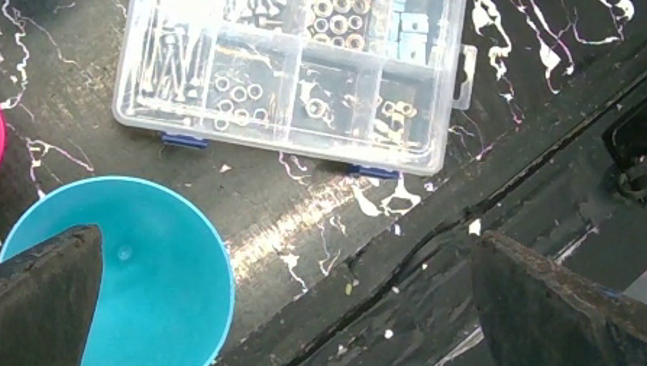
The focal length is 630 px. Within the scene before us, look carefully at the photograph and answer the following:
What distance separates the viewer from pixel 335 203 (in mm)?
419

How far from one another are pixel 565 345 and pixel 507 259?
0.095 ft

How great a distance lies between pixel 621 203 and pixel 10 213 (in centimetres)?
43.0

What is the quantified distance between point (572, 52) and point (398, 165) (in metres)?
0.186

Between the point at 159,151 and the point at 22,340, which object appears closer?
the point at 22,340

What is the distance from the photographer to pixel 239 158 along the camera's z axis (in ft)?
1.311

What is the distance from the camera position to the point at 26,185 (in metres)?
0.362

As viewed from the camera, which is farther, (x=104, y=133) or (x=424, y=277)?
(x=424, y=277)

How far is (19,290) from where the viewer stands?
10.3 centimetres

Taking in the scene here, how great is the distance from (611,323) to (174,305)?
0.667ft

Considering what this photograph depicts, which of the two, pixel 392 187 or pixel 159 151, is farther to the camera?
pixel 392 187

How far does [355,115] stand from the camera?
0.381 m

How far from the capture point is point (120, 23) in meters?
0.376

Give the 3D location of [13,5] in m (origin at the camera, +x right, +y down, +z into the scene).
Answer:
(-0.183, -0.105, 0.358)

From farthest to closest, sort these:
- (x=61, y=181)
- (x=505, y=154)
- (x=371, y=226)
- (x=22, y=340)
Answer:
(x=505, y=154) > (x=371, y=226) > (x=61, y=181) > (x=22, y=340)

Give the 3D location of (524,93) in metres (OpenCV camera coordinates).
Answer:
(0.146, -0.066, 0.462)

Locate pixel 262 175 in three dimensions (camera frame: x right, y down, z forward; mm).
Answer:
(-40, -5, 404)

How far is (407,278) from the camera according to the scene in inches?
17.35

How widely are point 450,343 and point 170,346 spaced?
0.830 feet

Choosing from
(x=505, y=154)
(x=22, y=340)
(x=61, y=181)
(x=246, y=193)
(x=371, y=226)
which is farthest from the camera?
(x=505, y=154)

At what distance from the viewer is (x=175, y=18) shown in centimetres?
34.9

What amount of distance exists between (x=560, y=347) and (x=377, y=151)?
0.284 m

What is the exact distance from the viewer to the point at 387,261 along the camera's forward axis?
17.29 inches
